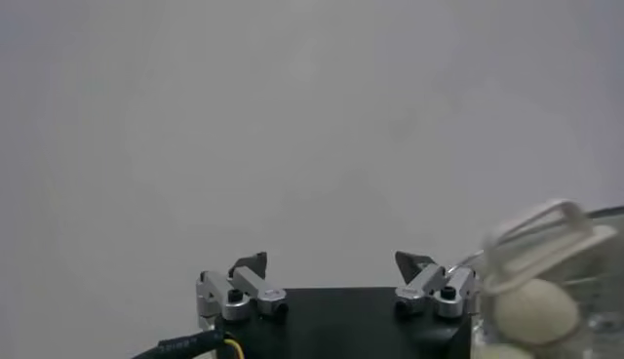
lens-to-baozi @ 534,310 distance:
31.6 centimetres.
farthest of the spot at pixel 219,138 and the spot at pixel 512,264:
The spot at pixel 219,138.
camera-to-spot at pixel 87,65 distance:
58.6 centimetres.
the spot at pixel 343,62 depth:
60.1 centimetres.
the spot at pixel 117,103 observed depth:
58.7 centimetres.
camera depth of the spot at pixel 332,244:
58.5 centimetres.
